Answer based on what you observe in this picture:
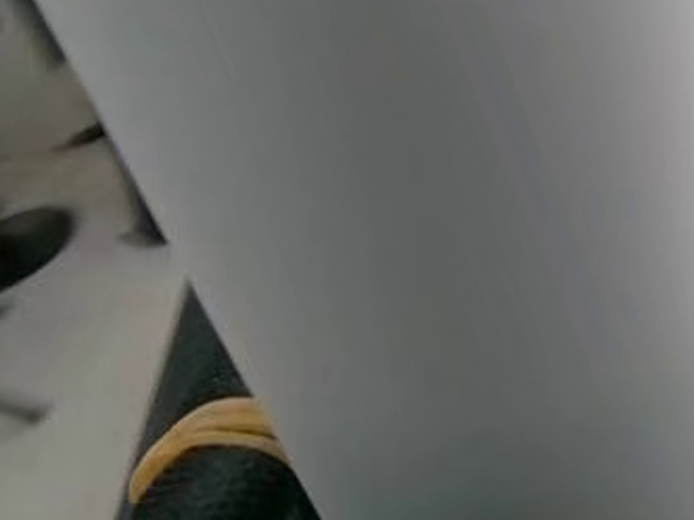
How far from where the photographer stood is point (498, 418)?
0.066 m

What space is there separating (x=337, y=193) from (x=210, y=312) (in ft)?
0.064

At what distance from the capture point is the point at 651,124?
5.8cm

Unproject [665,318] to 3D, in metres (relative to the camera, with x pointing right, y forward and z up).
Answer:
(0.025, 0.065, -0.005)

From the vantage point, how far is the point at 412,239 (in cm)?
6.0

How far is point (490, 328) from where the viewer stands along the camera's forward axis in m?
0.064

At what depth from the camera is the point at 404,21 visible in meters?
0.052

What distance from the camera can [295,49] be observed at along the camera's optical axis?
0.053m

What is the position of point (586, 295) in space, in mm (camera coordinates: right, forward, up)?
(18, 63, -3)

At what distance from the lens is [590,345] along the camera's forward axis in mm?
65

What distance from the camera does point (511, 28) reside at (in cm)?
5.2

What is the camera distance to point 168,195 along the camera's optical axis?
6.7 centimetres

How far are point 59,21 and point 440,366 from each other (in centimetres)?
3.8

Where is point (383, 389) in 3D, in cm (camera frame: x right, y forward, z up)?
(0.3, 6.7, -1.0)

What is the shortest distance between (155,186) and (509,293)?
0.094 ft

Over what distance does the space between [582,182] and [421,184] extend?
0.012 m
